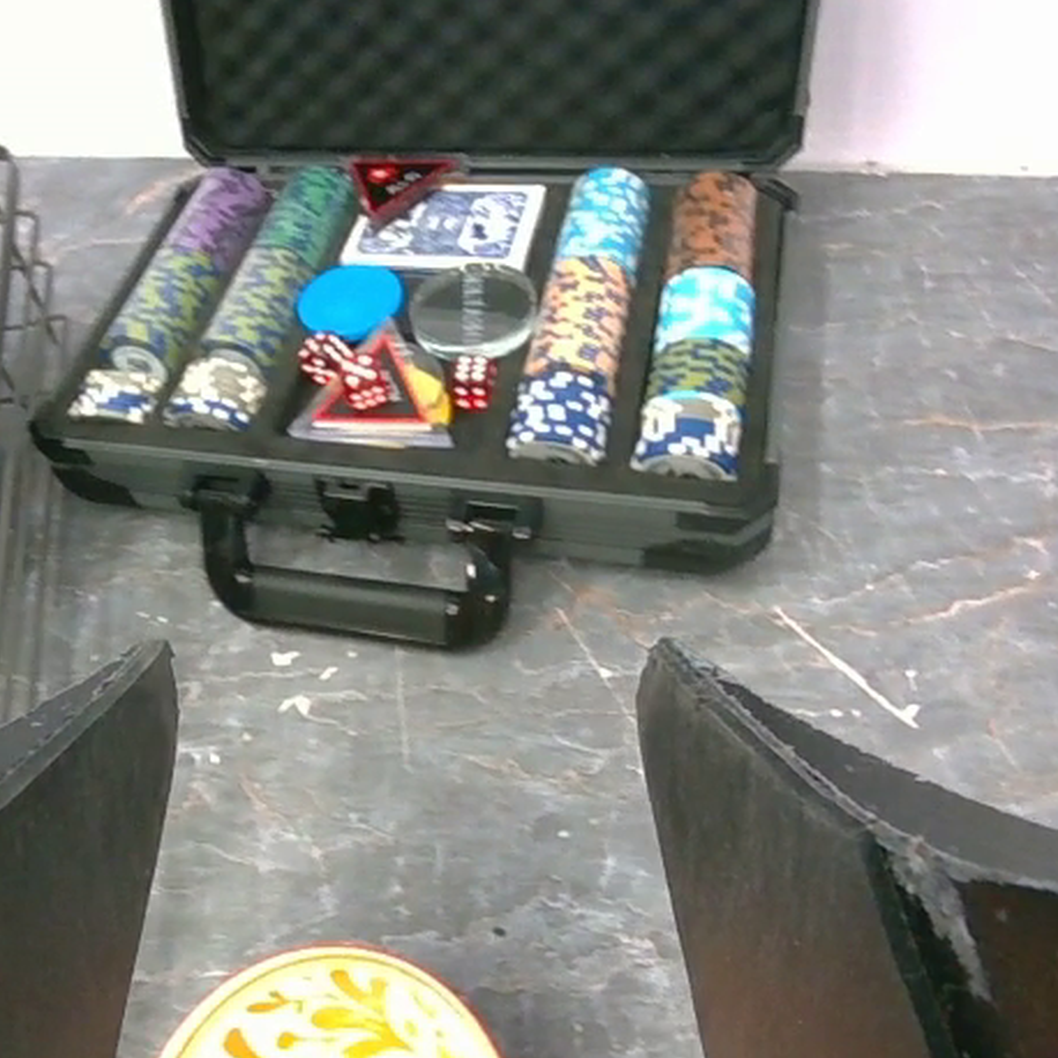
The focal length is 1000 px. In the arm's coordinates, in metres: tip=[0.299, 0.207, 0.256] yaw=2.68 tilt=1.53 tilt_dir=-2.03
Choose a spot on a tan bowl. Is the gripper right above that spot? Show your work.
Tan bowl: at (331, 1022)
Going straight down, the gripper lands at: (544, 1011)
Gap right in the image: about -0.060 m
Gap up in the image: about -0.011 m
Image right, in the arm's axes = (cos(yaw), sin(yaw)) = (cos(2.68), sin(2.68)) = (-0.895, 0.445)
Image up, in the arm's axes = (-sin(yaw), cos(yaw)) = (-0.445, -0.895)
Move = gap right * image right + gap up * image up = -0.060 * (-0.895, 0.445) + (-0.011) * (-0.445, -0.895) = (0.059, -0.017) m
Goal = tip + move = (0.299, 0.207) + (0.059, -0.017) = (0.358, 0.190) m
Distance to move = sqrt(0.059^2 + (-0.017)^2) = 0.061 m
Lined up (within 0.02 m)? 0.061 >= 0.02, so no
